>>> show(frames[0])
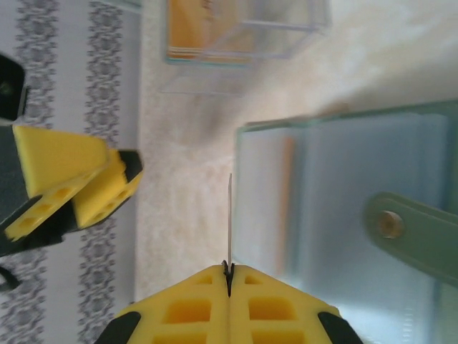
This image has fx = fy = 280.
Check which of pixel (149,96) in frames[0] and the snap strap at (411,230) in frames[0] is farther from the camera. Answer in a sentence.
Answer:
Of pixel (149,96) in frames[0] and the snap strap at (411,230) in frames[0], the more distant from the viewpoint is pixel (149,96) in frames[0].
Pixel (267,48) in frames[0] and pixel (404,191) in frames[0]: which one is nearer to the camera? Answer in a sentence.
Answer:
The nearer to the camera, of pixel (267,48) in frames[0] and pixel (404,191) in frames[0], is pixel (404,191) in frames[0].
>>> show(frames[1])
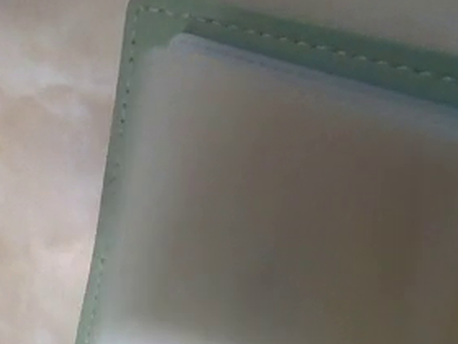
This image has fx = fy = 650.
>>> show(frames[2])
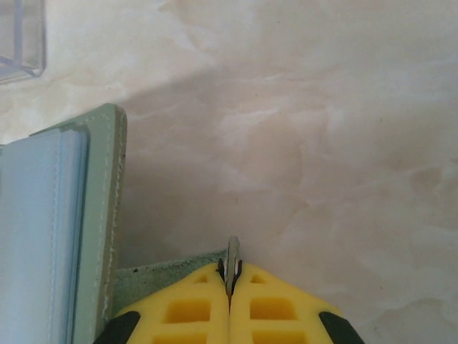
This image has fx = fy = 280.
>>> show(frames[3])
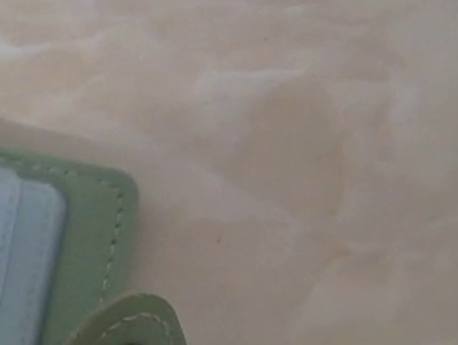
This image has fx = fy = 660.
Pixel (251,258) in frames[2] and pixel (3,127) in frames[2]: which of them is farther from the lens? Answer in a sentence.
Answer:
Comparing how far pixel (251,258) in frames[2] and pixel (3,127) in frames[2] are from the camera, the farther is pixel (3,127) in frames[2].
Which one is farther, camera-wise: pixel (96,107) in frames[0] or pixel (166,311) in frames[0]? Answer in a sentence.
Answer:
Of pixel (96,107) in frames[0] and pixel (166,311) in frames[0], the one farther from the camera is pixel (96,107) in frames[0].
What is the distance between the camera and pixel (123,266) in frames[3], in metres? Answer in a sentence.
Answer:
Along the camera's viewing axis, pixel (123,266) in frames[3] is 0.118m out.
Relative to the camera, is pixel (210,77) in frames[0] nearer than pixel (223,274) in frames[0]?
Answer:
no
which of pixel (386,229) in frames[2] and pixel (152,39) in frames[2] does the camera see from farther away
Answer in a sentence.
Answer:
Of the two, pixel (386,229) in frames[2] and pixel (152,39) in frames[2], the farther is pixel (152,39) in frames[2].
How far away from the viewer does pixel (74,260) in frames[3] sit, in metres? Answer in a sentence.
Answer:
The distance between the lens and pixel (74,260) in frames[3] is 0.117m.
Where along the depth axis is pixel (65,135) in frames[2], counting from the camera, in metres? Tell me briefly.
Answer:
From the lens, pixel (65,135) in frames[2] is about 0.071m away.
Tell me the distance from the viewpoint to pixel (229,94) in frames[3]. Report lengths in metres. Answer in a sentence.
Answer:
Along the camera's viewing axis, pixel (229,94) in frames[3] is 0.125m out.
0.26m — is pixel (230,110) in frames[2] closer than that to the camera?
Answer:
yes
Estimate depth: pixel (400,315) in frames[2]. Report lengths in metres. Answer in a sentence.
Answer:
The distance between the lens and pixel (400,315) in frames[2] is 0.087m.
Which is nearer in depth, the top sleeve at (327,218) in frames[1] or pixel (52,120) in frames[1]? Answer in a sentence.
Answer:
Checking the top sleeve at (327,218) in frames[1] against pixel (52,120) in frames[1], the one with less depth is the top sleeve at (327,218) in frames[1].
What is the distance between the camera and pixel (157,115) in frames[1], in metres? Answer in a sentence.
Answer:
Seen from the camera, pixel (157,115) in frames[1] lies at a depth of 0.111m.
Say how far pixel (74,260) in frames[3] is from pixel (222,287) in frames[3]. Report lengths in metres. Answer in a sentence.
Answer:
Between pixel (74,260) in frames[3] and pixel (222,287) in frames[3], the distance is 0.027m.
